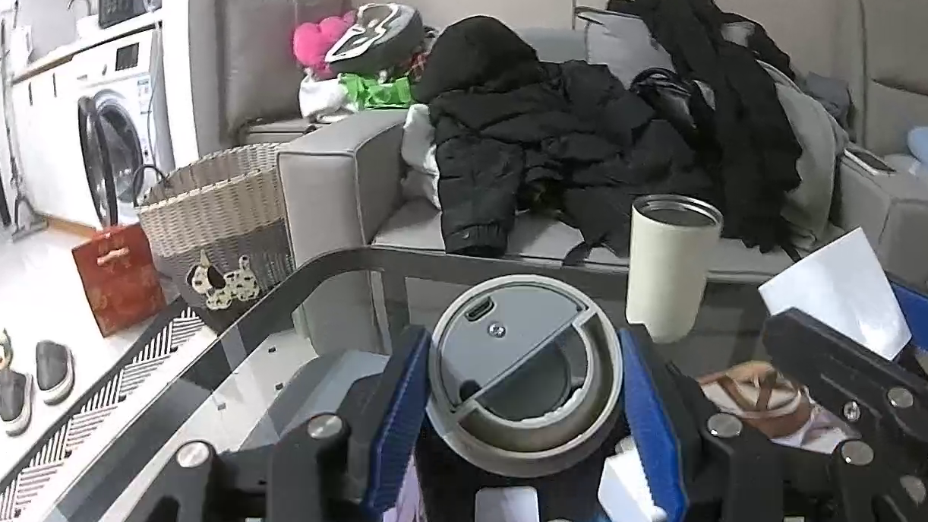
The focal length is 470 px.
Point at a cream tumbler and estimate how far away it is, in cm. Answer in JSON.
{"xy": [670, 264], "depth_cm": 40.2}
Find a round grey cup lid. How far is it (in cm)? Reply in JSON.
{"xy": [525, 383], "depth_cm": 11.4}
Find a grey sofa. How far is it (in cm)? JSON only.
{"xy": [348, 173], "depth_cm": 80.0}
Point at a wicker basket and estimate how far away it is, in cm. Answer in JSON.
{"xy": [213, 219], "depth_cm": 91.5}
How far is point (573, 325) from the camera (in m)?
0.120
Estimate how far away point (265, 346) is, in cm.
41.3
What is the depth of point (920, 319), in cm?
10.6
